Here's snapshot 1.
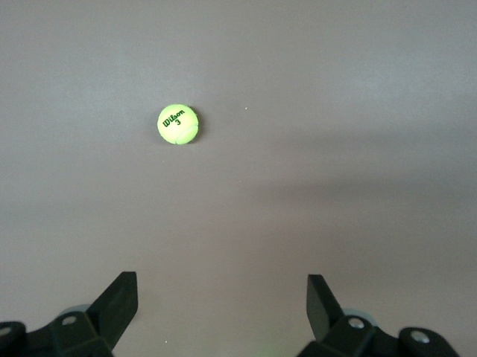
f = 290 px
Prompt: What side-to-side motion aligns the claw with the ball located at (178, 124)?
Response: Left: 3.6 inches

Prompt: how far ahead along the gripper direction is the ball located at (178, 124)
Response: Approximately 12.6 inches

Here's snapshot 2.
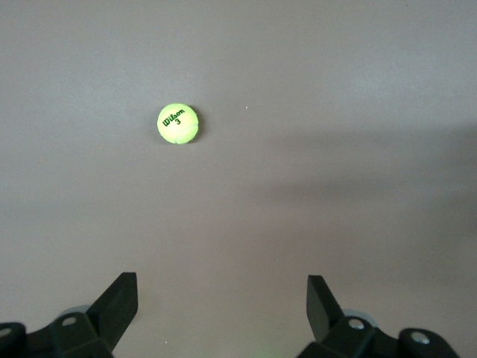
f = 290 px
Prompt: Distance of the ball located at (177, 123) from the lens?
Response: Approximately 18.4 inches

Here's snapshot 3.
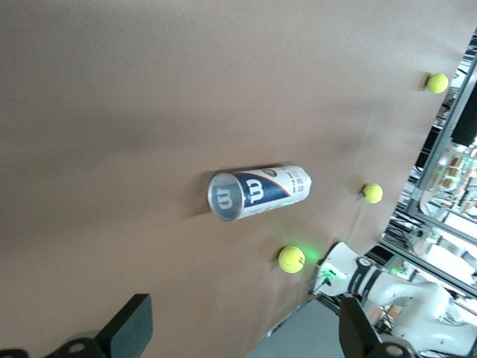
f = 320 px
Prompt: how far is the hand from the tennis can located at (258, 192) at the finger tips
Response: Approximately 14.0 inches

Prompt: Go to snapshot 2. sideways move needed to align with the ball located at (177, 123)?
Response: Left: 3.6 inches

